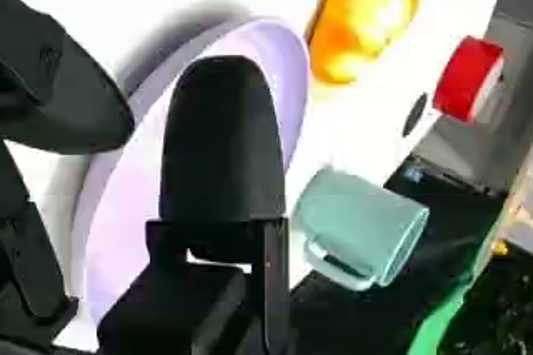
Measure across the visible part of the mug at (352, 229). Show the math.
Physical span ≈ 9.1 cm
Endpoints: (328, 279), (375, 185)
Apparent span = √((375 - 328)² + (279 - 185)²) = 105 px
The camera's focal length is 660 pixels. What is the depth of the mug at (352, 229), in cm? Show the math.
Distance from the camera = focal length · physical span / apparent span = 660 · 9.1 / 105 = 57.2 cm
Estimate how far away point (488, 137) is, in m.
2.077
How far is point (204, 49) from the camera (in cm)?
28.3
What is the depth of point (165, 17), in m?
0.295
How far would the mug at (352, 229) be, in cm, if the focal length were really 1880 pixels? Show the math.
Distance from the camera = focal length · physical span / apparent span = 1880 · 9.1 / 105 = 162.9 cm
